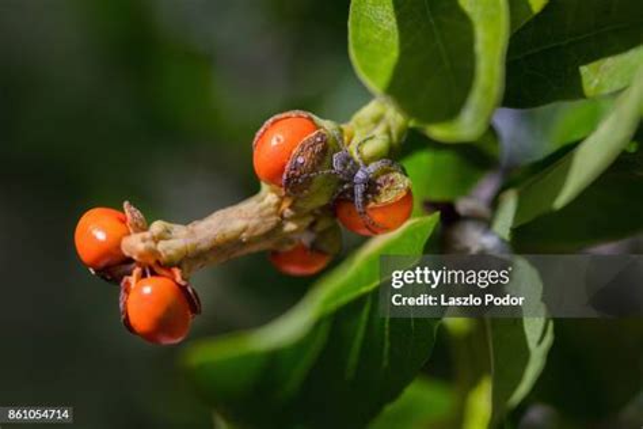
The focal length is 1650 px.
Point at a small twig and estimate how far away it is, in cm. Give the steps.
Position in the image: (220, 234)
Opposite edges: (126, 254), (312, 213)
Apparent size = √((312 − 126)² + (254 − 213)²) = 190 px
Actual size ≈ 3.0 cm
Depth = focal length × actual size ÷ apparent size = 1650 × 3.0 ÷ 190 = 26.1 cm
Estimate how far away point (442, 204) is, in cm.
29.3
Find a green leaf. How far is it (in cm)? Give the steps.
Position in the image: (518, 345)
Opposite edges: (498, 421), (532, 266)
Apparent size = √((532 − 498)² + (421 − 266)²) = 159 px
Actual size ≈ 2.5 cm
Depth = focal length × actual size ÷ apparent size = 1650 × 2.5 ÷ 159 = 25.9 cm
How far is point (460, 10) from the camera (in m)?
0.247
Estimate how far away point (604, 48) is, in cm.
26.3
